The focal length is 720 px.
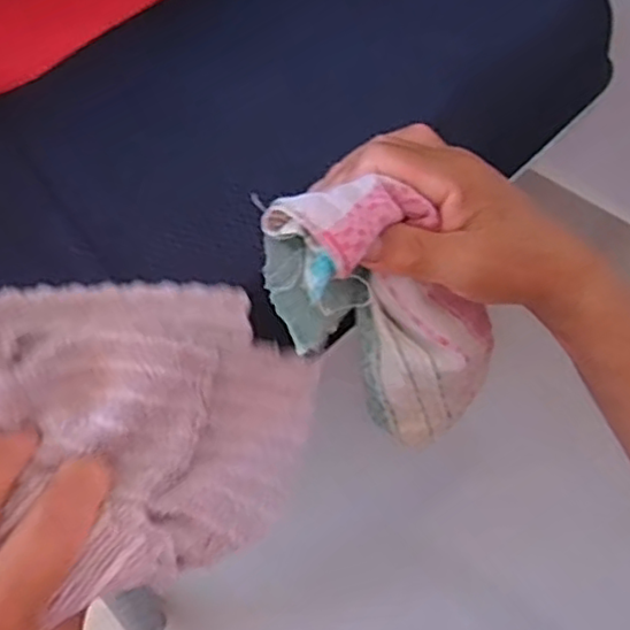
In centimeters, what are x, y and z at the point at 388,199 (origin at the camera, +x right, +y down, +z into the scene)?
(3.2, -4.9, 30.5)

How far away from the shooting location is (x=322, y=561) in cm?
74.0

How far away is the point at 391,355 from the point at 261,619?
0.457m

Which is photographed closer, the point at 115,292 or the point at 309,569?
the point at 115,292

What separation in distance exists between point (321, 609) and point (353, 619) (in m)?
0.034

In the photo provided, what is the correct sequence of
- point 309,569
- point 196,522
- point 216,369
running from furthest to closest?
1. point 309,569
2. point 216,369
3. point 196,522

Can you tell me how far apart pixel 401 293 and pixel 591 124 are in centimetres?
48.5

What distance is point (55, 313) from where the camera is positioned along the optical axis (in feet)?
1.032

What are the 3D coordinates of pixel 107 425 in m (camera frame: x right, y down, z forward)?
(-0.080, 0.043, 0.293)

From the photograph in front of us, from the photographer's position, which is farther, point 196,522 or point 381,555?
point 381,555

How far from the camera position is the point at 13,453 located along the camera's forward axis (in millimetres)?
278

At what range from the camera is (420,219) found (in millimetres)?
319

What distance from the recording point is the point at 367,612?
0.722 m

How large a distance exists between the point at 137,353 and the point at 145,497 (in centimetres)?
5.8

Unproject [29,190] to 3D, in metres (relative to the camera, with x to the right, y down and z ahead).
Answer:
(-0.141, -0.062, 0.372)

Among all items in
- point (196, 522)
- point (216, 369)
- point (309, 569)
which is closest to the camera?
point (196, 522)

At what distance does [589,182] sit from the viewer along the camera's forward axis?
2.468 feet

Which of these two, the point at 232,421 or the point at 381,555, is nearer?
the point at 232,421

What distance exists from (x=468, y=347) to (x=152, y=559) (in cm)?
17.1

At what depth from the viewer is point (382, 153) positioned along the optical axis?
314 millimetres

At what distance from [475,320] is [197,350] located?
0.139 m

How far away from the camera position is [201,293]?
0.333m

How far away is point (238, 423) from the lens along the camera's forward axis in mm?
323
